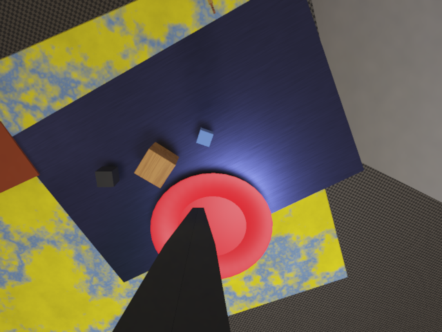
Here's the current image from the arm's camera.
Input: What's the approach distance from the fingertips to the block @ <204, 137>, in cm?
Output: Approximately 26.3 centimetres
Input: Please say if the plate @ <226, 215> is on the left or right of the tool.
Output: Right
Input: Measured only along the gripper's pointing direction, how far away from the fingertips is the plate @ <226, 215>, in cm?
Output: Approximately 28.4 centimetres
